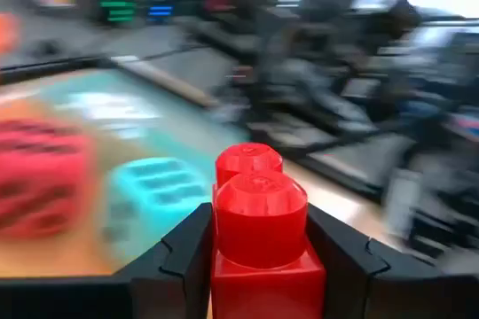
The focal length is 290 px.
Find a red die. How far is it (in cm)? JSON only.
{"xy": [32, 164], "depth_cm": 21.5}
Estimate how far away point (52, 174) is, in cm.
22.4
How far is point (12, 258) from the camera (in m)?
0.231
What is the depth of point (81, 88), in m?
0.399
